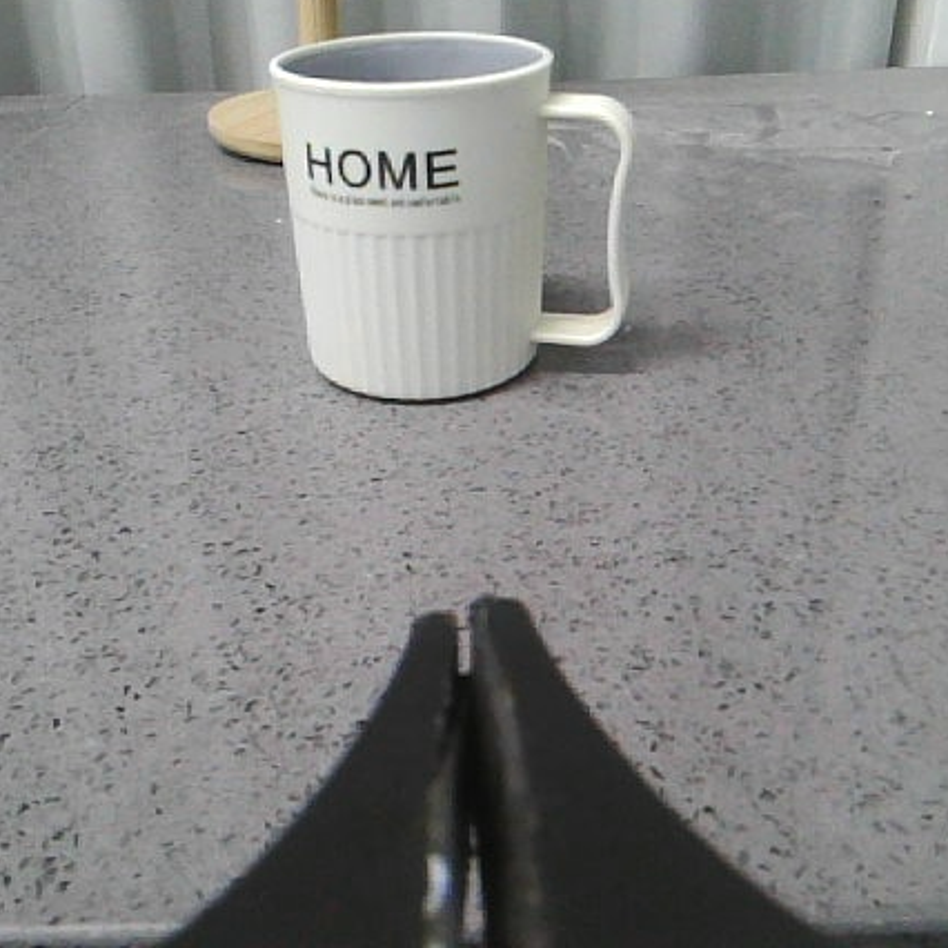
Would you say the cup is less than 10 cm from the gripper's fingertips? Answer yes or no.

No

